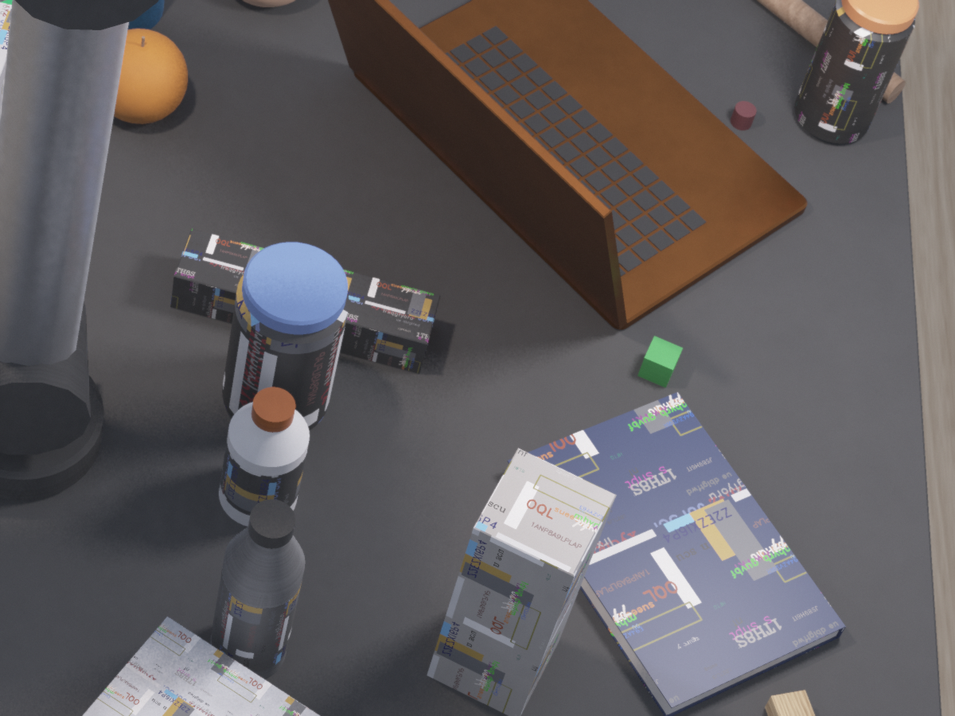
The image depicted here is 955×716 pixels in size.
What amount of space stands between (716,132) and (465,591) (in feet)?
1.985

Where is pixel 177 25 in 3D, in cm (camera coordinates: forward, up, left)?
(207.7, 28.1, 25.4)

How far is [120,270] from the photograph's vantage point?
191.4 centimetres

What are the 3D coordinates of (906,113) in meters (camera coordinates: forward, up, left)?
(3.263, 0.326, -0.570)

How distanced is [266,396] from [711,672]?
1.239ft

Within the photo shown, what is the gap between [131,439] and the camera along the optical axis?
1823mm

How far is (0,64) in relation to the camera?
68.56 inches

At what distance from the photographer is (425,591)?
1.789m

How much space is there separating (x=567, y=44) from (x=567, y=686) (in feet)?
2.051

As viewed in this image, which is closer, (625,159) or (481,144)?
(481,144)

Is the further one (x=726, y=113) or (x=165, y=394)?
(x=726, y=113)

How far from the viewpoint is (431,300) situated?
6.227 feet

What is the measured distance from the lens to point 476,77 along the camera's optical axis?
6.837 feet

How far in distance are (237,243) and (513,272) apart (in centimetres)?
23.1

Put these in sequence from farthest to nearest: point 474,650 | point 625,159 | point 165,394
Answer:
point 625,159, point 165,394, point 474,650

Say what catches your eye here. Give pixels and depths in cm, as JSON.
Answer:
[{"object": "box", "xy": [519, 582], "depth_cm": 161.3}, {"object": "bottle", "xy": [259, 589], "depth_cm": 162.3}]

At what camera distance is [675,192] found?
6.710 ft

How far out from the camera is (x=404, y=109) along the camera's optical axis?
6.624 ft
